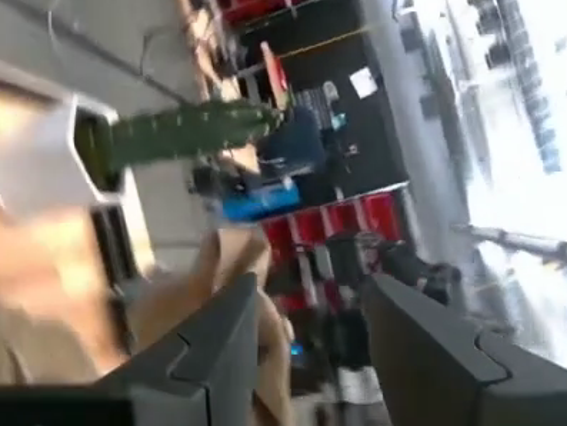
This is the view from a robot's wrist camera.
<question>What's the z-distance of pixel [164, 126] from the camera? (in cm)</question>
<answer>It's 53.2 centimetres away.</answer>
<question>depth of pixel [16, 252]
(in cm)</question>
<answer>About 58.2 centimetres.</answer>
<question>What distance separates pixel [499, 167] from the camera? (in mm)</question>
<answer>Roughly 4385 millimetres.</answer>
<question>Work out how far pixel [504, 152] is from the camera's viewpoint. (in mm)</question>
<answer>Pixel [504, 152] sits about 4312 millimetres away.</answer>
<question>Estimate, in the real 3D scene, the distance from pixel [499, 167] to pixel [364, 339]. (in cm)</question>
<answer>Around 444.5 centimetres.</answer>
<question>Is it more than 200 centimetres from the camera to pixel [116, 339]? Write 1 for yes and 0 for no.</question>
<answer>0</answer>
